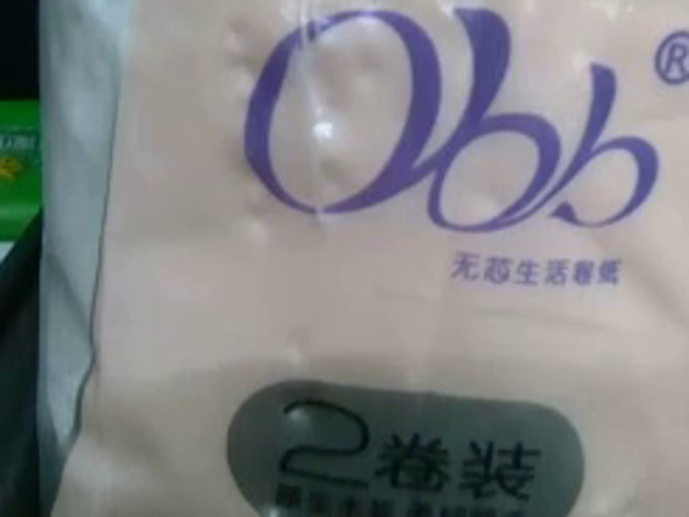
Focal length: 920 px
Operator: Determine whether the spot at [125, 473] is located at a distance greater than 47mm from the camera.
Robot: Yes
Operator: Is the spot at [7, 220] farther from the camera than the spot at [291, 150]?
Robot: Yes
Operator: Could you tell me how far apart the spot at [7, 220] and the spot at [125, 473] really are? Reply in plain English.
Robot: ~269mm
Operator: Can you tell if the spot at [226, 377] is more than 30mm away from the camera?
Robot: Yes
